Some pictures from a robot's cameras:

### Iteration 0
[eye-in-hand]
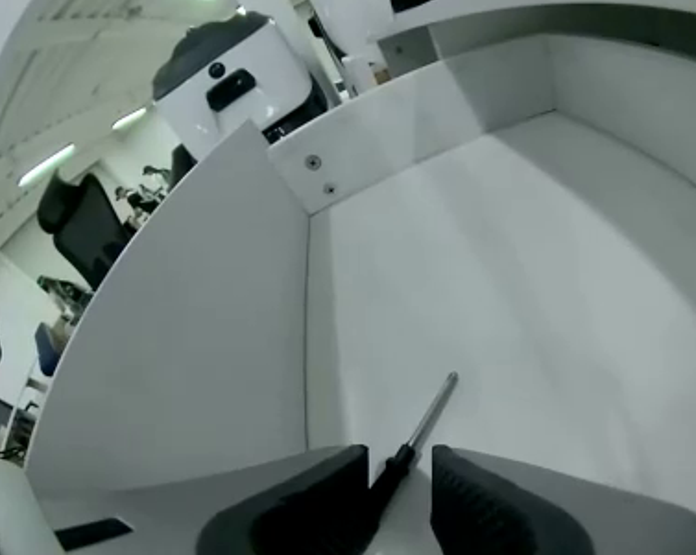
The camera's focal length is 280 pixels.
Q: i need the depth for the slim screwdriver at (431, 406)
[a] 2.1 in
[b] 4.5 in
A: b

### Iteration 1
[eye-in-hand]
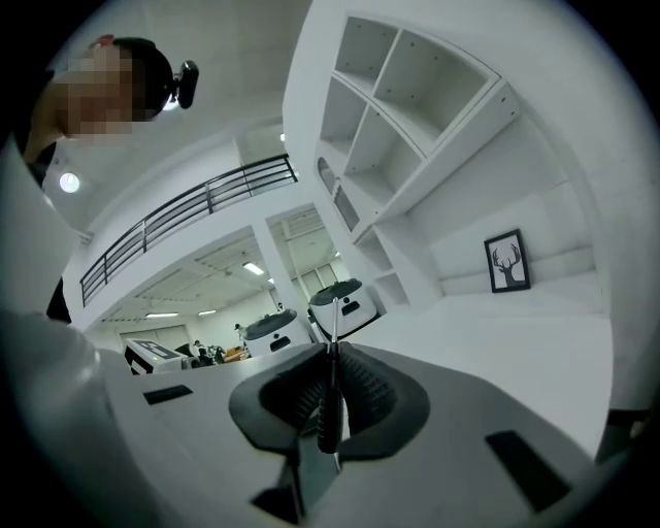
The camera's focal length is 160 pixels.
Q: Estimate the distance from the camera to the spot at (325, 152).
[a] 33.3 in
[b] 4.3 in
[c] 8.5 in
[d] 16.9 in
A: a
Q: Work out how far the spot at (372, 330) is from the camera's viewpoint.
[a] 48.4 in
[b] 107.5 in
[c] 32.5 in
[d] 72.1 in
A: c
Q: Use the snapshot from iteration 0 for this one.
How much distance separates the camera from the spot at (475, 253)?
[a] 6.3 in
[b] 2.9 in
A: a
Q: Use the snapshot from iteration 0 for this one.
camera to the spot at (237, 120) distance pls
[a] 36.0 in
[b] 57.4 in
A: a
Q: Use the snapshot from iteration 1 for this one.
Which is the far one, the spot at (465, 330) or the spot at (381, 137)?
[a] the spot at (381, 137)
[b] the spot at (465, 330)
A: a
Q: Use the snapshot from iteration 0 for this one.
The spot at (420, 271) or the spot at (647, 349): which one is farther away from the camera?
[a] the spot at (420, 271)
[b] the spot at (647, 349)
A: a
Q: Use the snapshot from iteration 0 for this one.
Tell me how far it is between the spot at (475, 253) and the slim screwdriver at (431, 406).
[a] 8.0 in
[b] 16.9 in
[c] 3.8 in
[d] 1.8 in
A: c
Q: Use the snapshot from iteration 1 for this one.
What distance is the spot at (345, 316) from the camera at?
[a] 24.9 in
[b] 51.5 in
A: b
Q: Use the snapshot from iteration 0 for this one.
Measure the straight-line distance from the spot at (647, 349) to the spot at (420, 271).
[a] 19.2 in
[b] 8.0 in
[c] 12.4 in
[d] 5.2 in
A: d
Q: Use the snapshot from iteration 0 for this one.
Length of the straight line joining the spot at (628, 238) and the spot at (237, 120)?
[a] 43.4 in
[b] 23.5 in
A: a
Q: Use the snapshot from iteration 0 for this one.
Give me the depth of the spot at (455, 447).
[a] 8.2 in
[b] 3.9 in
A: b
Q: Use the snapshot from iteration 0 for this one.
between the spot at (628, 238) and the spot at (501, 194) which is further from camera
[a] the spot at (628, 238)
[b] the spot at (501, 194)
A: b
